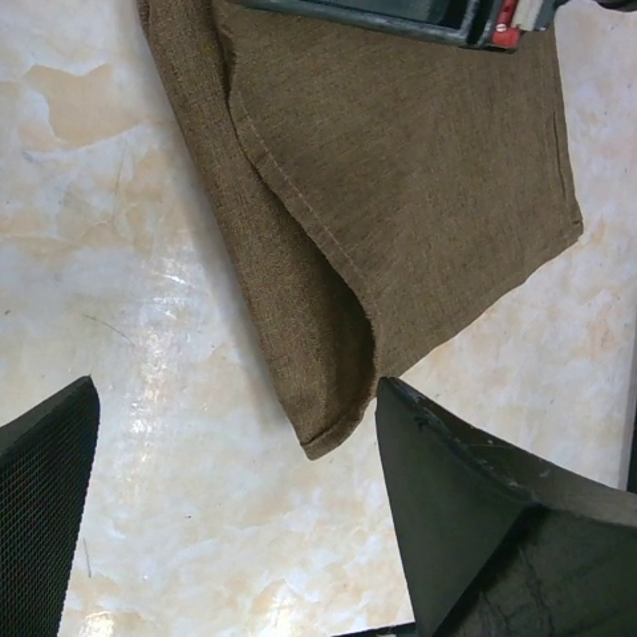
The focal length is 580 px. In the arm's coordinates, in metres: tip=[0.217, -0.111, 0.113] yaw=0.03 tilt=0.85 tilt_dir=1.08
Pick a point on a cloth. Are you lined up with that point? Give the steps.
Cloth: pixel (378, 145)
Going straight down, the gripper lands at: (116, 330)
Offset right in the image ≈ 0.125 m
Offset up in the image ≈ 0.080 m
Image right, in the arm's axes = (cos(yaw), sin(yaw)) = (cos(0.03), sin(0.03)) = (1.000, 0.030)
Image up, in the arm's axes = (-sin(yaw), cos(yaw)) = (-0.030, 1.000)
Move = offset right × image right + offset up × image up = 0.125 × (1.000, 0.030) + 0.080 × (-0.030, 1.000) = (0.123, 0.084) m
New position = tip + move = (0.217, -0.111) + (0.123, 0.084) = (0.340, -0.027) m
Length of the move = √(0.123² + 0.084²) = 0.149 m
Lined up (within 0.02 m)? 0.149 ≥ 0.02, so no
